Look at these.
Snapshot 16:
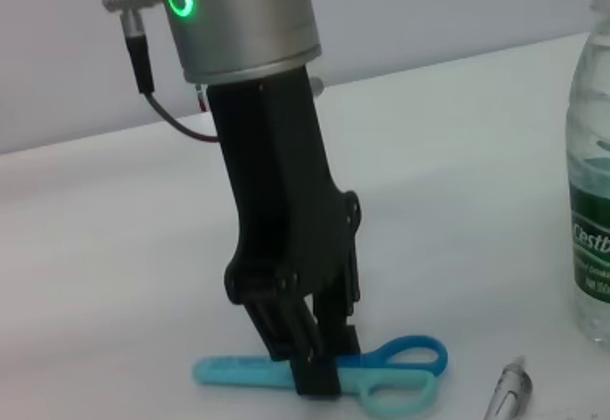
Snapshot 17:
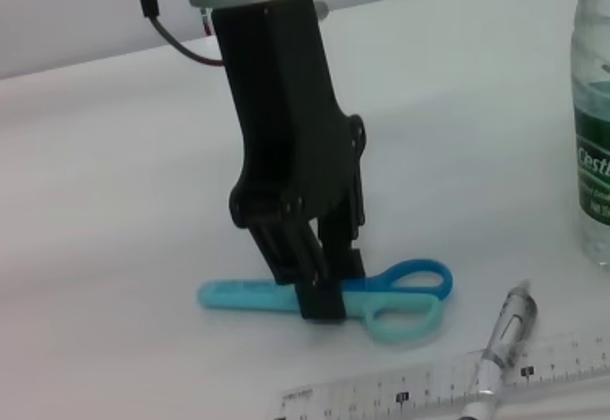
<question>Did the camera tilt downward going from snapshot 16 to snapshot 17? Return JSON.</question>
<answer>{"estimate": "yes"}</answer>
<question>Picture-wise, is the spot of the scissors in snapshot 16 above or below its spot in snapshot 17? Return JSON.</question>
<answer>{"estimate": "below"}</answer>
